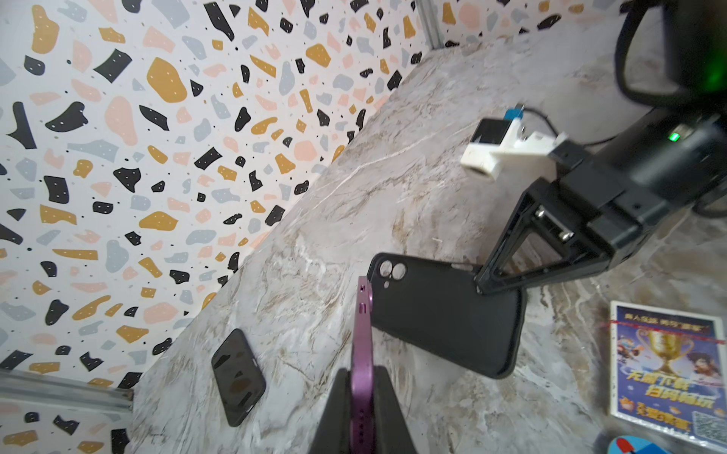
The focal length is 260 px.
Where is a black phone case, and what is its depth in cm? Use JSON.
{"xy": [430, 308], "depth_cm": 23.2}
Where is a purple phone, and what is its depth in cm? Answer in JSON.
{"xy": [362, 349], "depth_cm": 9.2}
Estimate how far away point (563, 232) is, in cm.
17.0
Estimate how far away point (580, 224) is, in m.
0.163
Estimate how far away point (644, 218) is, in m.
0.130
